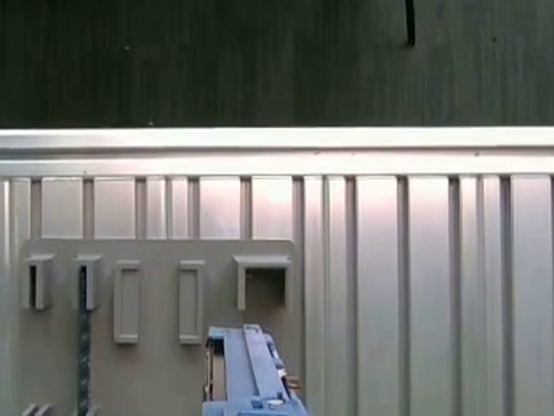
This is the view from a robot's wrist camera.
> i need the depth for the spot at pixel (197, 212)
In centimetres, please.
Estimated at 47.7 centimetres.
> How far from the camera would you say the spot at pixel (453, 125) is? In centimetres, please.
Somewhere near 133.8 centimetres.
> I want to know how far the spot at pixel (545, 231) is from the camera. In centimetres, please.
Looks like 50.4 centimetres.
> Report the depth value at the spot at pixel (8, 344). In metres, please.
Around 0.456 metres.
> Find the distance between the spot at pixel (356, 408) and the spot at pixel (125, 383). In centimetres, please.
approx 17.4 centimetres
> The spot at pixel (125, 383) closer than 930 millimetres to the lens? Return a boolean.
True
